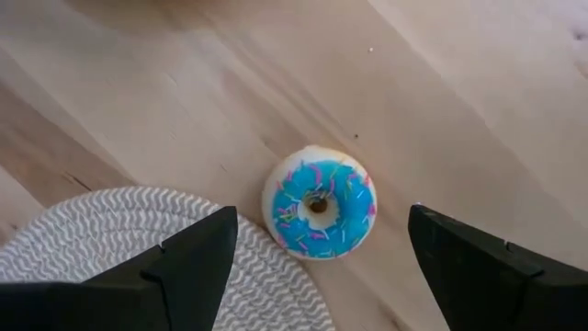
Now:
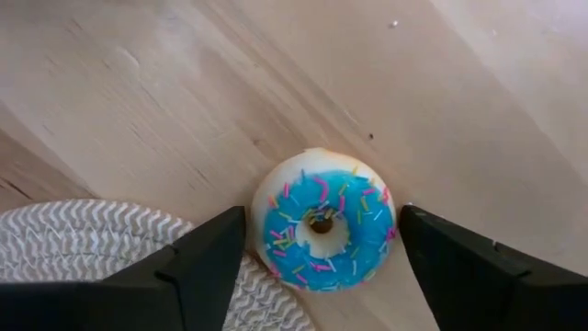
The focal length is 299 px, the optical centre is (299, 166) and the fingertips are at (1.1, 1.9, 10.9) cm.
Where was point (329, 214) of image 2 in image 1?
[324, 195]
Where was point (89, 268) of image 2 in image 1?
[138, 240]
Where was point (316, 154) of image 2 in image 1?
[313, 149]
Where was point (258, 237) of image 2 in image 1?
[268, 214]
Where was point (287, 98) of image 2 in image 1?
[290, 108]
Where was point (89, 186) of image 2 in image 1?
[137, 176]
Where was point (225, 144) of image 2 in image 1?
[242, 143]
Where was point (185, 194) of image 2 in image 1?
[212, 181]
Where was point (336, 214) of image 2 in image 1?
[329, 195]
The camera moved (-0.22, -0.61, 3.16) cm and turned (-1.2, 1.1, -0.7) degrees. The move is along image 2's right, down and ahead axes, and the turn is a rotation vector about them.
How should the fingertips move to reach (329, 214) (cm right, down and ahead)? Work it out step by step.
Match in image 1: (324, 195)
Lens distortion: small
With the camera's turn undone = (324, 195) rotated by (1.2, -1.1, 0.7) degrees = (318, 189)
Shift in y = 189 - 214 = -25 px
Pixels from centre = 189 - 166 = 23 px
Depth = (focal length * move down - pixels from centre * move ahead) / shift = (299 * (-0.61) - 23 * 3.16) / (-25) = (-182.39 - 72.68) / (-25) = -255.07 / (-25) = 10.2 cm
Right of the camera = (x - centre x) * depth / focal length = (329 - 299) * 10.2 / 299 = 1.0 cm
Down from the camera = (y - centre y) * depth / focal length = (214 - 166) * 10.2 / 299 = 1.6 cm
Offset = (right, down, depth) - fingertips = (1.0, 1.6, 10.2) - (1.1, 1.9, 10.9) = (-0.1, -0.3, -0.7) cm
If I closed now, would that point be between the fingertips? yes
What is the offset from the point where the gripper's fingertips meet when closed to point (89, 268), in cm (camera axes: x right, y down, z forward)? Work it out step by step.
Match in image 1: (138, 240)
Lens distortion: small
With the camera's turn undone = (138, 240) rotated by (1.2, -1.1, 0.7) degrees = (130, 232)
Shift in x = 130 - 89 = 41 px
Pixels from centre = 130 - 299 = -169 px
Depth = (focal length * move right - pixels from centre * move ahead) / shift = (299 * (-0.22) - (-169) * 3.16) / 41 = (-65.78 - (-534.04)) / 41 = 468.26 / 41 = 11.4 cm
Right of the camera = (x - centre x) * depth / focal length = (89 - 299) * 11.4 / 299 = -8.0 cm
Down from the camera = (y - centre y) * depth / focal length = (268 - 166) * 11.4 / 299 = 3.9 cm
Offset = (right, down, depth) - fingertips = (-8.0, 3.9, 11.4) - (1.1, 1.9, 10.9) = (-9.1, 2.0, 0.5) cm
If I closed now, would that point be between the fingertips? no
